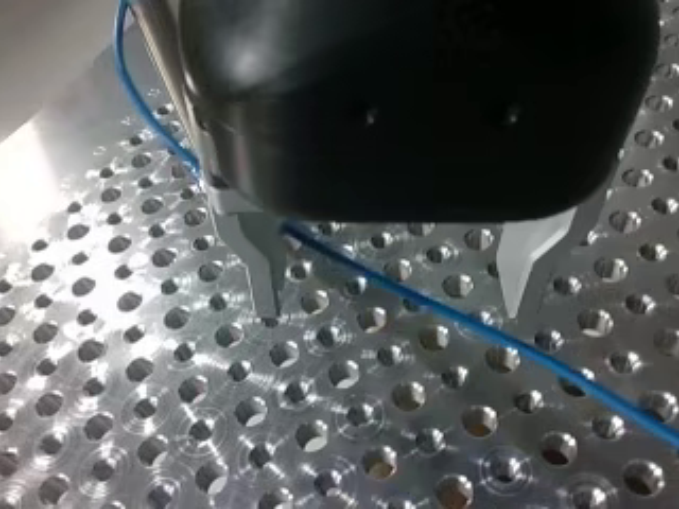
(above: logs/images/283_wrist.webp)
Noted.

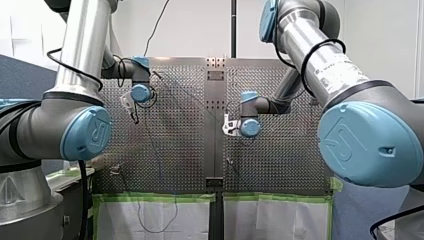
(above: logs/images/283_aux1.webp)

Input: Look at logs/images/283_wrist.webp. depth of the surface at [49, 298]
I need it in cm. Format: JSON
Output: {"answer_cm": 22.4}
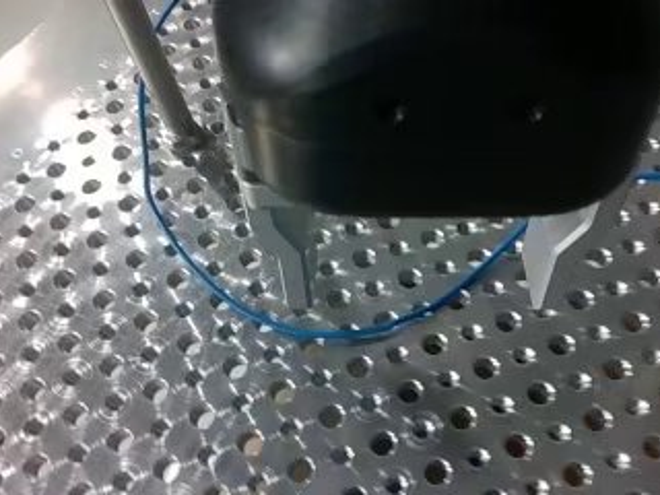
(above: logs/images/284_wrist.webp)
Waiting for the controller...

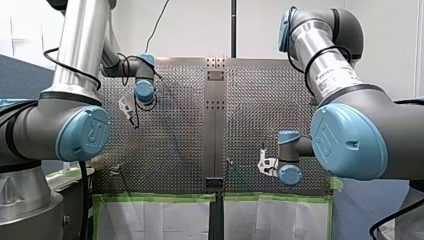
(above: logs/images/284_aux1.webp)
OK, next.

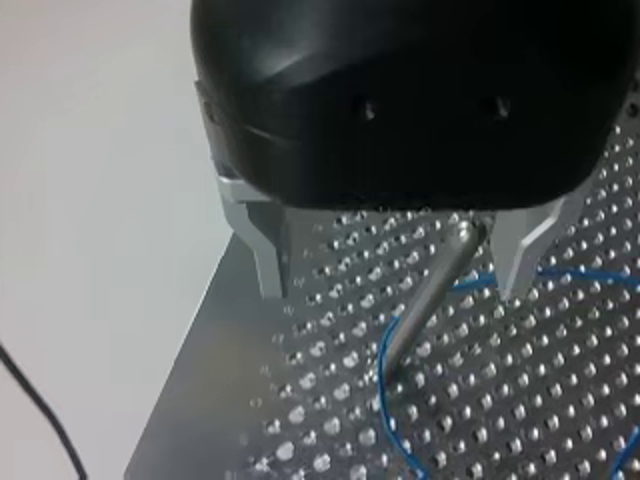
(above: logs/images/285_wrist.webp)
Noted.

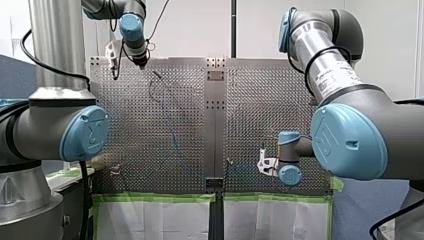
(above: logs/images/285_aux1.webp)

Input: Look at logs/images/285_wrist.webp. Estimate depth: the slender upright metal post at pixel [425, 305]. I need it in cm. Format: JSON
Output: {"answer_cm": 26.1}
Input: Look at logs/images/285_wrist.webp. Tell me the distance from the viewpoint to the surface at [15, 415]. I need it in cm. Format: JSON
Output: {"answer_cm": 31.5}
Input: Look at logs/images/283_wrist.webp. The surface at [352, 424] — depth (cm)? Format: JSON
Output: {"answer_cm": 17.4}
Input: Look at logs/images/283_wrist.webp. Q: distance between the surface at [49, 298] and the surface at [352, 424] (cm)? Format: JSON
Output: {"answer_cm": 11.9}
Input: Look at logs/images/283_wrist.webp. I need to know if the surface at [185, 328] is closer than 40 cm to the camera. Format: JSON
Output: {"answer": true}
